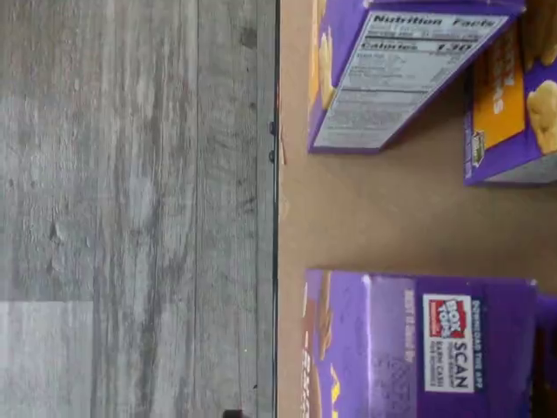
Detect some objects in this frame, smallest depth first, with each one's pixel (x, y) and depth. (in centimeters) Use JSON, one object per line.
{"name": "purple snack box", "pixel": [375, 345], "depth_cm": 13.8}
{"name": "purple snack box", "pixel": [374, 65], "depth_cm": 19.2}
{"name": "purple snack box", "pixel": [507, 140], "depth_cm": 28.4}

